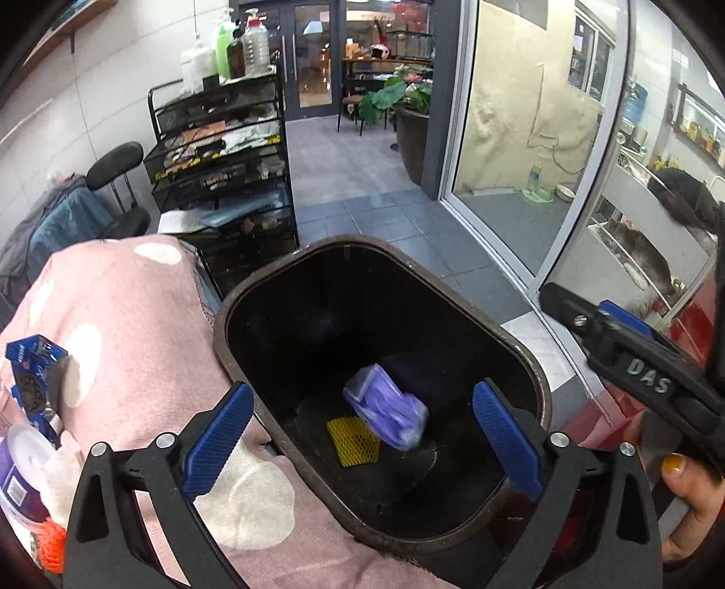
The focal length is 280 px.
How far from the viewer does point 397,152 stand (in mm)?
2392

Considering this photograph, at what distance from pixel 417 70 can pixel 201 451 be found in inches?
100.53

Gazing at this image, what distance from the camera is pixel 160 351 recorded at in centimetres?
16.2

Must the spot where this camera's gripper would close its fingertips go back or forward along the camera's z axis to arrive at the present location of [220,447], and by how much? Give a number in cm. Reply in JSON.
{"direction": "back", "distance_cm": 5.4}

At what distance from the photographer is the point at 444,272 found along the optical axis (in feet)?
3.86

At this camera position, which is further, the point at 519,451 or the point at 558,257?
the point at 558,257

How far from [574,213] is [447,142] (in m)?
0.81

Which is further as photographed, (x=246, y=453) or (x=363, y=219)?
(x=363, y=219)

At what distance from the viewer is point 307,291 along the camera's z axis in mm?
323

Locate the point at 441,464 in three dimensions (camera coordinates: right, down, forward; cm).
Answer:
(12.9, 26.8, 39.9)

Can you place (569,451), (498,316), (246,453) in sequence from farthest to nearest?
(498,316), (246,453), (569,451)

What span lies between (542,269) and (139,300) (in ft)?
3.89

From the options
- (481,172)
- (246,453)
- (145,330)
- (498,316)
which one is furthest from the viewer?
(481,172)

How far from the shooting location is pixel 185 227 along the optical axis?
560mm

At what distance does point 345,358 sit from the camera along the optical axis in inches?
18.75

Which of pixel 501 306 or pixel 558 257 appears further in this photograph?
pixel 501 306

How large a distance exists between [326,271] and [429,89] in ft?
6.58

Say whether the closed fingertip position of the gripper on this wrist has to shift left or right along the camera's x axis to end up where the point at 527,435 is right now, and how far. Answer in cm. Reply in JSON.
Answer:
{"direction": "right", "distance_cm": 5.0}

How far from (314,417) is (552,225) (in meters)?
1.70

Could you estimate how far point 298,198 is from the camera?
177.4cm

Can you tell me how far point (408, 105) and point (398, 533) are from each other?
7.259 feet

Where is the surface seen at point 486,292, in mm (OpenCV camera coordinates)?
(518, -50, 1103)

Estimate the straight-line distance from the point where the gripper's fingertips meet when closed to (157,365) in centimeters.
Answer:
14.6

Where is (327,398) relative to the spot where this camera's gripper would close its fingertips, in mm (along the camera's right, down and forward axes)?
(-66, 135, 351)

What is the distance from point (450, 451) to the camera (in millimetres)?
386

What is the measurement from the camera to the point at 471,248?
1.28 meters

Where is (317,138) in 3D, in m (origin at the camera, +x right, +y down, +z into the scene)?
(-0.528, -1.872, 2.720)
